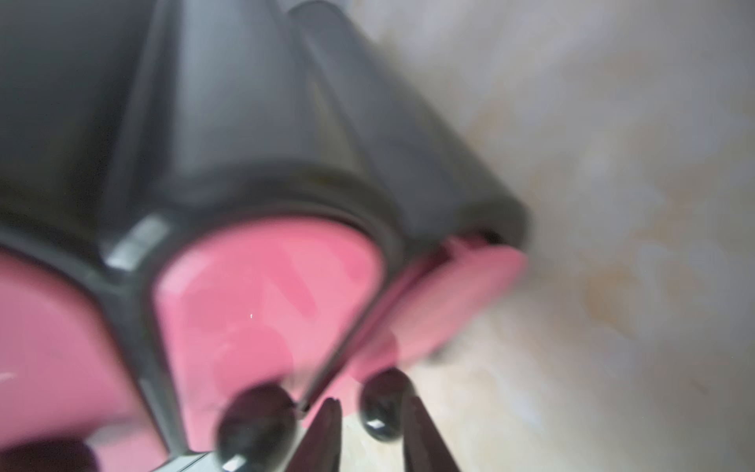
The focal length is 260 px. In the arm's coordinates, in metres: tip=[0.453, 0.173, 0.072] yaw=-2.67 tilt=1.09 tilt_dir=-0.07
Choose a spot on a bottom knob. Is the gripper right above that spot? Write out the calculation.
Bottom knob: pixel (383, 404)
Where the gripper would land: (474, 367)
Offset right in the image ≈ -0.012 m
Offset up in the image ≈ -0.010 m
Image right, in the arm's axes = (cos(yaw), sin(yaw)) = (cos(-2.67), sin(-2.67)) = (-0.891, -0.454)
Image up, in the arm's axes = (-sin(yaw), cos(yaw)) = (0.454, -0.891)
Move = offset right × image right + offset up × image up = -0.012 × (-0.891, -0.454) + (-0.010) × (0.454, -0.891) = (0.006, 0.014) m
Goal = tip + move = (0.453, 0.173) + (0.006, 0.014) = (0.459, 0.187) m
Distance to move = √(0.006² + 0.014²) = 0.015 m
Lined up (within 0.02 m)? 0.015 < 0.02, so yes
